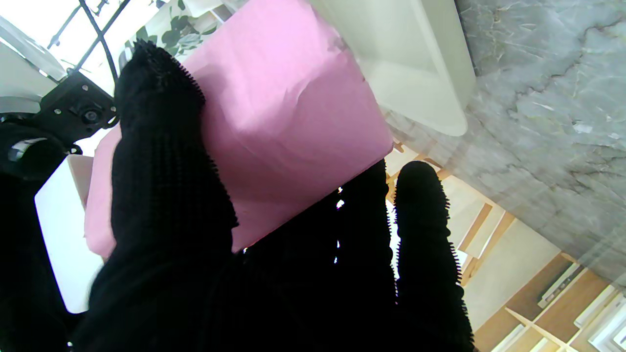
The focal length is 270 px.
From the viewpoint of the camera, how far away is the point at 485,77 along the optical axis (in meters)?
0.21

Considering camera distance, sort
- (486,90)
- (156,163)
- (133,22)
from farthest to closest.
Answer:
(133,22), (486,90), (156,163)

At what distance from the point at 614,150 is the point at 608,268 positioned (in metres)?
0.22

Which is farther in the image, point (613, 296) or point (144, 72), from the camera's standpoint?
point (613, 296)

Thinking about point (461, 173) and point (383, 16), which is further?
point (461, 173)

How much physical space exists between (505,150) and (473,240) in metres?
0.18

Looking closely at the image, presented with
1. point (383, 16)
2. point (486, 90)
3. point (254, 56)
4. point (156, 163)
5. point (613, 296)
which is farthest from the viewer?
point (613, 296)

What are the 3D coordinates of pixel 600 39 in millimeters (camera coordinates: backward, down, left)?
(-130, -70, -148)

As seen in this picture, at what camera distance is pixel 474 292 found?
14.38 inches

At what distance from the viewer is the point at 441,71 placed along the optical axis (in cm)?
17.3

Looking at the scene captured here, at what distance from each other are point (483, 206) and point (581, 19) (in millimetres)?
350

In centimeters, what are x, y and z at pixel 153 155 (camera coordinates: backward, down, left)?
(-6.5, -0.6, 3.8)

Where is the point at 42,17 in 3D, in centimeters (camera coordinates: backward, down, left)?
(-100.5, -62.5, 101.9)

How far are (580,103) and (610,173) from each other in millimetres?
70

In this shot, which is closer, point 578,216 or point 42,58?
point 42,58

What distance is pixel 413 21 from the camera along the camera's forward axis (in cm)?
22.3

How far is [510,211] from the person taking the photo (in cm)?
39.5

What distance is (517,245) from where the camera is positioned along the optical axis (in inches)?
14.99

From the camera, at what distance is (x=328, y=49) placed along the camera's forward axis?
0.08 m

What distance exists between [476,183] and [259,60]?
43.1 centimetres

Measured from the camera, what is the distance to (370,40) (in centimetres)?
30.8

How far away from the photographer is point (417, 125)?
41.2 centimetres

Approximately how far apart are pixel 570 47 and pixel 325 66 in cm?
16.3
